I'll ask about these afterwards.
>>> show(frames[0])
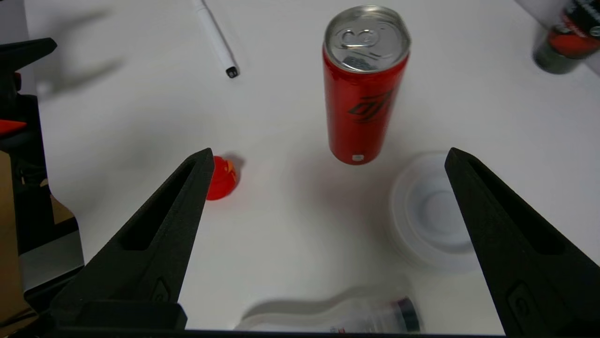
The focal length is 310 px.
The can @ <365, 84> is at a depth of 19.2 cm.
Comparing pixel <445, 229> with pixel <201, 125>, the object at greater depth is pixel <201, 125>.
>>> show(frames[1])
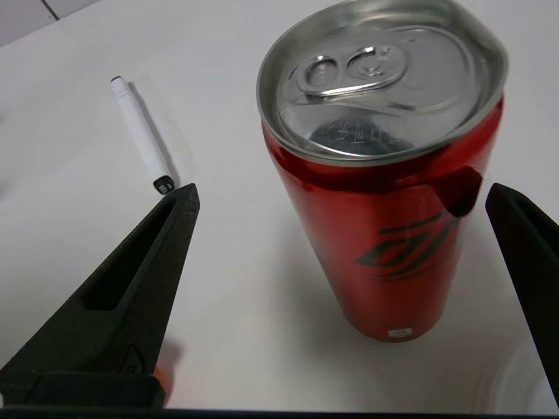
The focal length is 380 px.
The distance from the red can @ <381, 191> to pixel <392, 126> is 1.4 cm.
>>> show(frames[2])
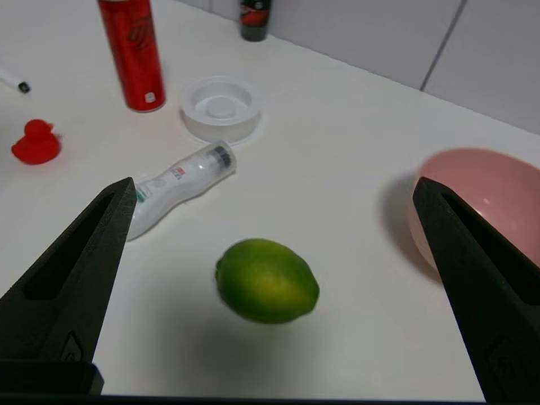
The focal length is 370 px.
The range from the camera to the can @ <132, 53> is 40.7 cm.
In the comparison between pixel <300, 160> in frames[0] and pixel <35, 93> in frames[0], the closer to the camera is pixel <300, 160> in frames[0].
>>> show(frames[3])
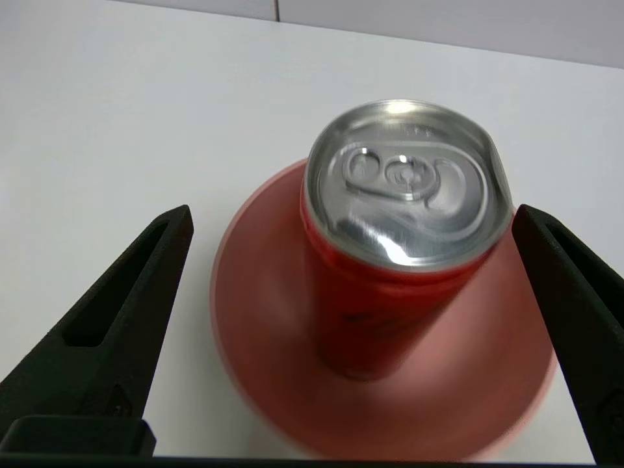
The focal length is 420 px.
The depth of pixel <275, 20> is 39.5 cm.
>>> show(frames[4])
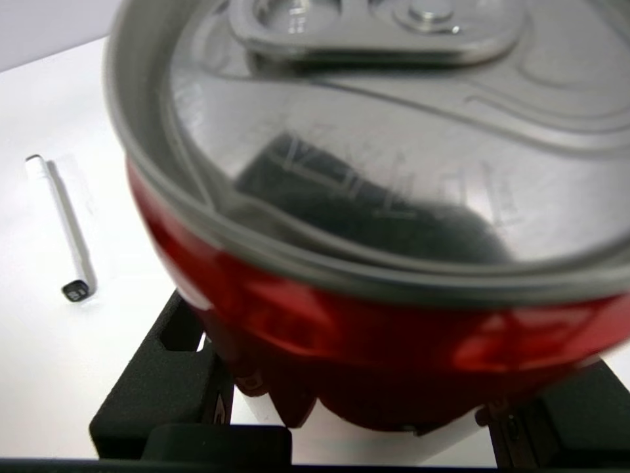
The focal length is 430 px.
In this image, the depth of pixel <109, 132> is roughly 38.0 cm.
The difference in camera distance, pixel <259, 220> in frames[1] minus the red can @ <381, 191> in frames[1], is 17.4 cm.
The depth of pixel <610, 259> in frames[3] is 27.8 cm.
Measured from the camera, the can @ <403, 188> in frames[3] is 12.2 cm away.
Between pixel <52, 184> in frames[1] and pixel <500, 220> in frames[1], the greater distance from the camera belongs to pixel <52, 184> in frames[1].
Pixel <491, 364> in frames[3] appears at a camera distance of 19.6 cm.
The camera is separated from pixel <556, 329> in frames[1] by 7.6 cm.
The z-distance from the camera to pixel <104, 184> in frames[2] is 39.1 cm.
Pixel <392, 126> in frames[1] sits 7.7 cm from the camera.
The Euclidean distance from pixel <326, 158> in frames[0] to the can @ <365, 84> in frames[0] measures 14.0 cm.
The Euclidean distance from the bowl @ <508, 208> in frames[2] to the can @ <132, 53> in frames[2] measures 43.5 cm.
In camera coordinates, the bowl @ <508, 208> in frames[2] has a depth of 38.4 cm.
